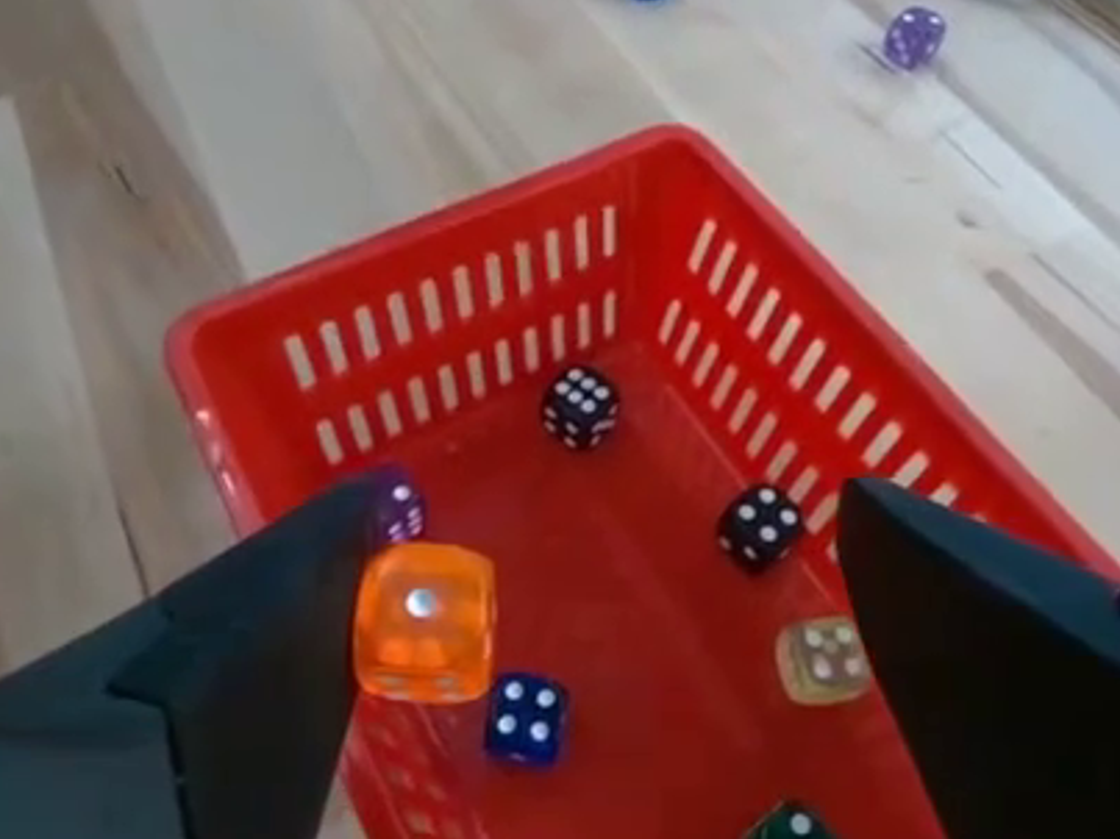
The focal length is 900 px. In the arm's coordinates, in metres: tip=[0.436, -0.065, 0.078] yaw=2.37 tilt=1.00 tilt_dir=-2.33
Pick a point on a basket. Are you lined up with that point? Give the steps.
Basket: at (526, 545)
Spot straight below the gripper: (599, 701)
Offset right in the image ≈ -0.014 m
Offset up in the image ≈ 0.032 m
Image right, in the arm's axes = (cos(yaw), sin(yaw)) = (cos(2.37), sin(2.37)) = (-0.717, 0.697)
Image up, in the arm's axes = (-sin(yaw), cos(yaw)) = (-0.697, -0.717)
Move = offset right · image right + offset up · image up = -0.014 · (-0.717, 0.697) + 0.032 · (-0.697, -0.717) = (-0.012, -0.033) m
Goal = tip + move = (0.436, -0.065) + (-0.012, -0.033) = (0.424, -0.098) m
Length of the move = √((-0.012)² + (-0.033)²) = 0.035 m
Lined up (within 0.02 m)? 0.035 ≥ 0.02, so no
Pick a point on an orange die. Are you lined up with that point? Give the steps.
Orange die: at (423, 626)
Spot straight below the gripper: (599, 701)
Offset right in the image ≈ -0.023 m
Offset up in the image ≈ -0.017 m (as if seen from straight overhead; perspective puts the point's pixel above the landing spot)
Image right, in the arm's axes = (cos(yaw), sin(yaw)) = (cos(2.37), sin(2.37)) = (-0.717, 0.697)
Image up, in the arm's axes = (-sin(yaw), cos(yaw)) = (-0.697, -0.717)
Move = offset right · image right + offset up · image up = -0.023 · (-0.717, 0.697) + (-0.017) · (-0.697, -0.717) = (0.028, -0.004) m
Goal = tip + move = (0.436, -0.065) + (0.028, -0.004) = (0.464, -0.069) m
Length of the move = √(0.028² + (-0.004)²) = 0.028 m
Lined up (within 0.02 m)? 0.028 ≥ 0.02, so no
